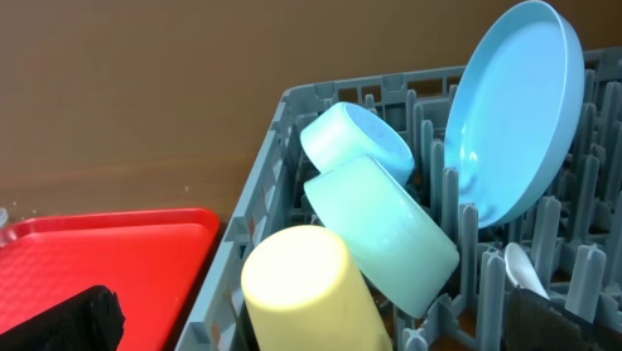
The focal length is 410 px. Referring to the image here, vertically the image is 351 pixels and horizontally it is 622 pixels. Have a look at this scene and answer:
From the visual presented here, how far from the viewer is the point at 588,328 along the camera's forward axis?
0.238 ft

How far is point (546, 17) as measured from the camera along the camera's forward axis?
11.79 inches

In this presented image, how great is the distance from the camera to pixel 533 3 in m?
0.305

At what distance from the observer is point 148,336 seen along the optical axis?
1.115 feet

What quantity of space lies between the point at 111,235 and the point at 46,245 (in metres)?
0.079

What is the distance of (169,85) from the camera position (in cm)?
60.3

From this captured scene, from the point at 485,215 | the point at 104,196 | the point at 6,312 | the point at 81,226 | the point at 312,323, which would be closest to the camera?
the point at 312,323

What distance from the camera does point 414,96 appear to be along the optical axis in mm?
557

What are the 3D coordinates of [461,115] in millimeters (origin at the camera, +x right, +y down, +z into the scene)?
(155, -62, 419)

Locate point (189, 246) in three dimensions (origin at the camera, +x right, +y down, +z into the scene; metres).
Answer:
(-0.129, 0.076, 0.441)

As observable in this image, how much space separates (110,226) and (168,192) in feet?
0.297

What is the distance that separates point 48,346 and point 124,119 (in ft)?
2.054

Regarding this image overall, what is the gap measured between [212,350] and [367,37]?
0.452 meters

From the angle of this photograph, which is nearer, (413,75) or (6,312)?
(6,312)

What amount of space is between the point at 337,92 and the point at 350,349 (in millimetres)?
419

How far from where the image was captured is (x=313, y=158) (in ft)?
1.230

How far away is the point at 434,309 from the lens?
0.964 feet

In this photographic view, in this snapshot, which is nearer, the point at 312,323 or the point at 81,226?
the point at 312,323

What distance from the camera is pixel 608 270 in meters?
0.310

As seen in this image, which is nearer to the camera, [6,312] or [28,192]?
[6,312]

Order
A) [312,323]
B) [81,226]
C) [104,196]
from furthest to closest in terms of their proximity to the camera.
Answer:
[104,196] > [81,226] > [312,323]

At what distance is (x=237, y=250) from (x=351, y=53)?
37.3 centimetres

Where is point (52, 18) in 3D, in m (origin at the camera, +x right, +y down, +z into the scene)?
(-0.367, -0.223, 0.566)
